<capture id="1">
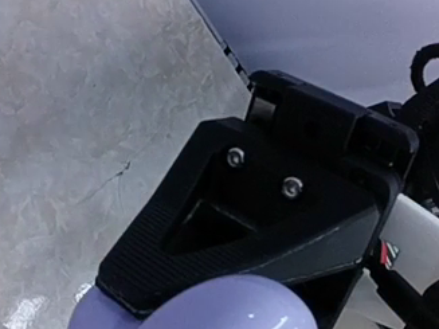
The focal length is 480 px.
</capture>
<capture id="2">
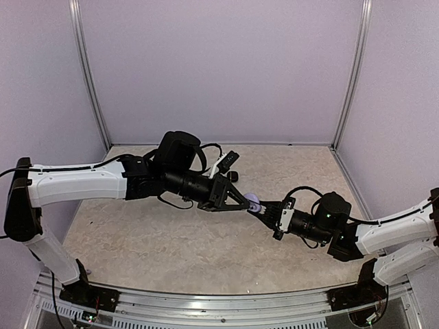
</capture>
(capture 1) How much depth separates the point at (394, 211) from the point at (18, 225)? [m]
0.150 metres

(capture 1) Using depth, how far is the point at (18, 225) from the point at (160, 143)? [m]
0.174 metres

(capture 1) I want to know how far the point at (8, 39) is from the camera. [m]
0.339 metres

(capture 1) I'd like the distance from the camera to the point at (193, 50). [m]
0.532 metres

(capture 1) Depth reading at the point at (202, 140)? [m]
0.147 metres

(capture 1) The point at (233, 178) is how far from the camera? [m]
0.145 metres

